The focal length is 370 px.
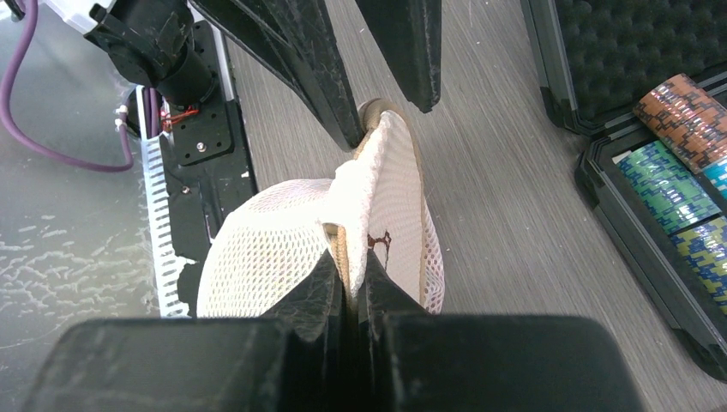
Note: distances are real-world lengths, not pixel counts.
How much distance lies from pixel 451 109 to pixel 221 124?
0.26 m

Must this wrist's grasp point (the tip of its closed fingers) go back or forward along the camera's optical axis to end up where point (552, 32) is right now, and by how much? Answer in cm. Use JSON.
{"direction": "forward", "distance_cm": 14.1}

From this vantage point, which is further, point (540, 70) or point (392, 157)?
point (540, 70)

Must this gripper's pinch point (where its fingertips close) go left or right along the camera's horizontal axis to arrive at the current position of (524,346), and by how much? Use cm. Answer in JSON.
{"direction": "right", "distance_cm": 1.8}

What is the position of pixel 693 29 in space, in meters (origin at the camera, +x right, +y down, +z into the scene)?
(0.287, -0.155, 0.316)

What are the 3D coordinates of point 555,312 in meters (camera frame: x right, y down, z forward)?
(0.177, 0.091, 0.332)

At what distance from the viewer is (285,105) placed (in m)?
0.44

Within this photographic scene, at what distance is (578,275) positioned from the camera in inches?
13.28

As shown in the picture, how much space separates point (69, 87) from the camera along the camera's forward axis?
503 millimetres

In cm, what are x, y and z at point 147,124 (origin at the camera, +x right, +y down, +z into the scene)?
(-26.6, -10.9, 46.3)

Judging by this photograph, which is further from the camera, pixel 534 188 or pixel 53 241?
pixel 53 241

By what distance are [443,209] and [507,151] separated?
0.293ft

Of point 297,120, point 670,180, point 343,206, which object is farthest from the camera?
point 297,120

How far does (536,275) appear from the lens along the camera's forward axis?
343 mm

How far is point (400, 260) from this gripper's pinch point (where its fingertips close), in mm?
21

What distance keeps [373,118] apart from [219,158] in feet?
1.13

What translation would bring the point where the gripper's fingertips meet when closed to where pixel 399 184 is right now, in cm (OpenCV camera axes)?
(1.9, -2.8, 0.3)

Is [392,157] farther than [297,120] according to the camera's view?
No

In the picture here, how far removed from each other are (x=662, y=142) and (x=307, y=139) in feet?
1.08

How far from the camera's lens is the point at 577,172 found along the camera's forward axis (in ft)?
1.11

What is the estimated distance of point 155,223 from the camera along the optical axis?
1.379ft

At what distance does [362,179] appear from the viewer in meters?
0.12

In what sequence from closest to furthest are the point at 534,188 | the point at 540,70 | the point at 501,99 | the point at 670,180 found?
the point at 670,180 → the point at 540,70 → the point at 534,188 → the point at 501,99

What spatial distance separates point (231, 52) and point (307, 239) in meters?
0.40

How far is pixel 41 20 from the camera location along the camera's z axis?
548mm

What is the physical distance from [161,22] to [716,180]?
1.611 ft

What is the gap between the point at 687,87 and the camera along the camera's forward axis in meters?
0.27
